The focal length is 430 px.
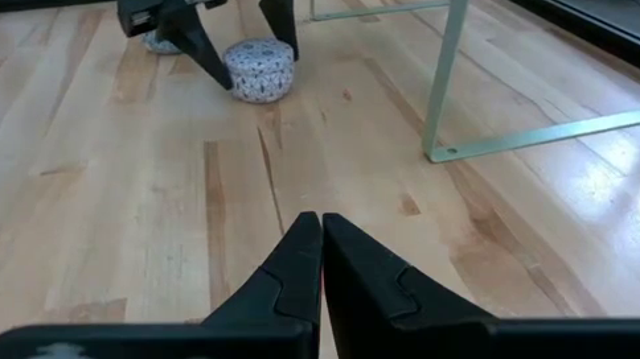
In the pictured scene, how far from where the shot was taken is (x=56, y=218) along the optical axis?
0.882ft

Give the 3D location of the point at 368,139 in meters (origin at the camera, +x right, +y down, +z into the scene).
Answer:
(0.037, -0.031, 0.336)

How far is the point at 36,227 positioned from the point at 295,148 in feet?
0.600

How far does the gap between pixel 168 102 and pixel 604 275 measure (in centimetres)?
34.4

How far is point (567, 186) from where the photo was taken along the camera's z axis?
0.965 ft

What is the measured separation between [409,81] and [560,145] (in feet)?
0.458

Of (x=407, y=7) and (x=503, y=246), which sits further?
(x=407, y=7)

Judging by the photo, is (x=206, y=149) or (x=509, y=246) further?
(x=206, y=149)

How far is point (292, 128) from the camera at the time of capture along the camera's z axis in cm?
34.8

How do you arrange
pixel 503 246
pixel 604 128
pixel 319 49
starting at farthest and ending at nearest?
pixel 319 49
pixel 604 128
pixel 503 246

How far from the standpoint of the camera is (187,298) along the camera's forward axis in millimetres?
225

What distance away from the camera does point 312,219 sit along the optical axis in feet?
0.338

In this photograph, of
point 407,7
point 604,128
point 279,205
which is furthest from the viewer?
point 407,7

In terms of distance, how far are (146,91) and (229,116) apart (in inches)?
3.93

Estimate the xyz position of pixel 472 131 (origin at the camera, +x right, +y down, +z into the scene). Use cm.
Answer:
(11.8, -3.8, 34.4)

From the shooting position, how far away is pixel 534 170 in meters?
0.306

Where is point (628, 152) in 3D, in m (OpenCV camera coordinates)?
(0.220, -0.020, 0.322)

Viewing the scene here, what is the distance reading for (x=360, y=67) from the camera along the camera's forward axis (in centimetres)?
42.9

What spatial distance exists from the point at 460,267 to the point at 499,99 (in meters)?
0.197

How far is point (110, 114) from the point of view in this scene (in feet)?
1.203

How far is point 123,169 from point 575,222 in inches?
11.86

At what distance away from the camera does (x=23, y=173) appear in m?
0.305

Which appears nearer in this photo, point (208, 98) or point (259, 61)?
point (259, 61)
